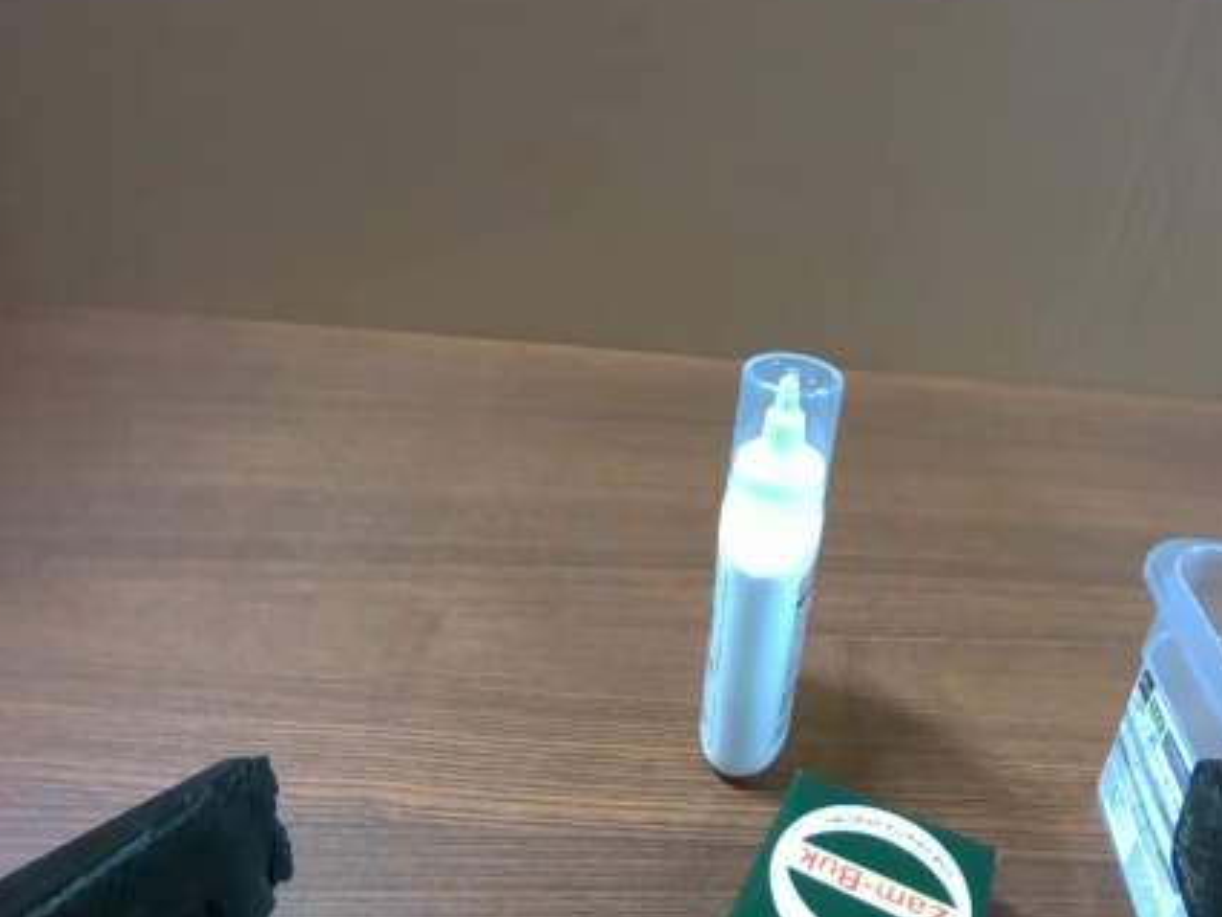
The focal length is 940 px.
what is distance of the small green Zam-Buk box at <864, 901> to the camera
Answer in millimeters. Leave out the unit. 254
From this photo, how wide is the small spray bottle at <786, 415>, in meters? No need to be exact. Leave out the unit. 0.03
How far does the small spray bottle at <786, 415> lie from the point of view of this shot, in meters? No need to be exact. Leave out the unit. 0.27
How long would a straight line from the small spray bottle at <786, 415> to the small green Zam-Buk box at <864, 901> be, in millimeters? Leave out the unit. 136
